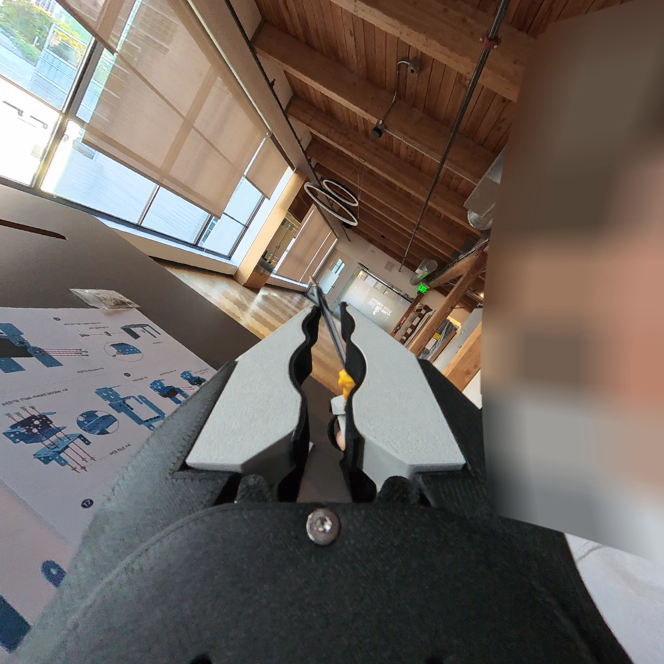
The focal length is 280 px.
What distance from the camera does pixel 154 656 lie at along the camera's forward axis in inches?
1.47

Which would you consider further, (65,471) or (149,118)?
(149,118)

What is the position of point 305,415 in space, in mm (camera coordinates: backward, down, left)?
(-78, 24, 7)

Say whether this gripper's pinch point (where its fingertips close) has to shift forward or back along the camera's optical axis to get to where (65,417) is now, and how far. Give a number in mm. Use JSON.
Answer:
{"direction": "forward", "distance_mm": 31}

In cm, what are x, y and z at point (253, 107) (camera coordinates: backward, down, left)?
(-419.2, -338.5, 118.4)

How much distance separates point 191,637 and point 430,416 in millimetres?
62

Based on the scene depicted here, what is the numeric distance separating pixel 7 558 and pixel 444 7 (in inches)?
126.43

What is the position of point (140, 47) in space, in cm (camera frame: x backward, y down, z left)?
(-273.3, -278.7, 187.4)

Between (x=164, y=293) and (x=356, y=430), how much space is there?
48.4cm

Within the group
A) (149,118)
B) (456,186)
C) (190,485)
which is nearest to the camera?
(190,485)

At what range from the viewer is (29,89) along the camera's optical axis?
2.437 m

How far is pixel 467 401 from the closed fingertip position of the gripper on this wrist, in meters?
0.090

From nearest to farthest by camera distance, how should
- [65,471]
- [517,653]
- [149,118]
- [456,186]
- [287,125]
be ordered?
[517,653], [65,471], [149,118], [456,186], [287,125]

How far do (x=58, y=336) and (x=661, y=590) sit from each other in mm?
510

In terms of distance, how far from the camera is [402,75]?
2.909 m

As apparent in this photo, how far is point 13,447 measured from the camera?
6.02 inches

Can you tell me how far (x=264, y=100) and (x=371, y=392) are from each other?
17.221ft

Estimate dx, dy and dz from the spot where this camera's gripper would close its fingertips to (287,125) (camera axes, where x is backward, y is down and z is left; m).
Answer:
(-4.491, -3.436, 0.746)

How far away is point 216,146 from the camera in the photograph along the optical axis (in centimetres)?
408.6

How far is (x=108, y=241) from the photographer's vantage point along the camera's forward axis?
0.514m

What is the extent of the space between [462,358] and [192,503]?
7.905 feet

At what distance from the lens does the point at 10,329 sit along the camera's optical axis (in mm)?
220

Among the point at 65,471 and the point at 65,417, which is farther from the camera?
the point at 65,417

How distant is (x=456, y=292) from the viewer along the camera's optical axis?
433.4cm

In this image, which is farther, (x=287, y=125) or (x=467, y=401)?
(x=287, y=125)

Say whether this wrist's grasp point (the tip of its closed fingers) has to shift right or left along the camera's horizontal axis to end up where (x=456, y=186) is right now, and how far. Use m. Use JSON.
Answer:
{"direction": "right", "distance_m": 1.845}

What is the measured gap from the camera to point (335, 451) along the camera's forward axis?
34.6 cm
